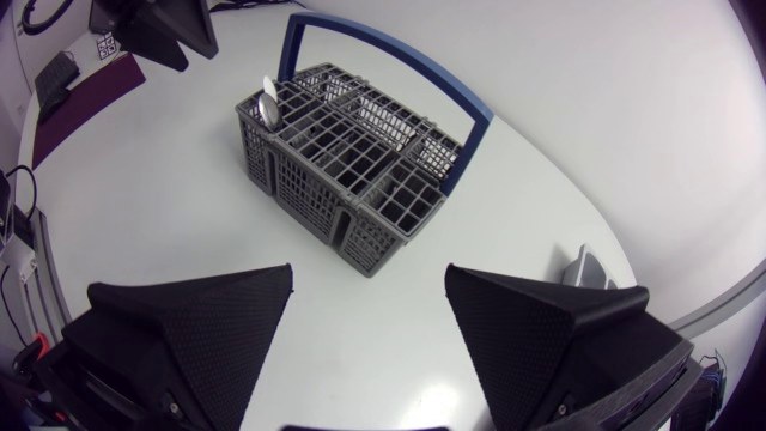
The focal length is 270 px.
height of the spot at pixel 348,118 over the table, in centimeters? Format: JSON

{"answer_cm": 12.1}

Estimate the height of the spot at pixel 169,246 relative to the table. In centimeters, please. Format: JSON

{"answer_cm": 0.0}

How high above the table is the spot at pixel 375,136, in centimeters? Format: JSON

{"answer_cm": 12.2}

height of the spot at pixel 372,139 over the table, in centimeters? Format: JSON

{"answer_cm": 12.0}

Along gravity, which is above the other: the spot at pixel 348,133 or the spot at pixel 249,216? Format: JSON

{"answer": "spot at pixel 348,133"}

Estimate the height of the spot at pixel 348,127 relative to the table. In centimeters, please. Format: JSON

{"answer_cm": 12.2}

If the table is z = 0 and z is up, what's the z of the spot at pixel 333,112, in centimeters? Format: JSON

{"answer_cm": 12.2}

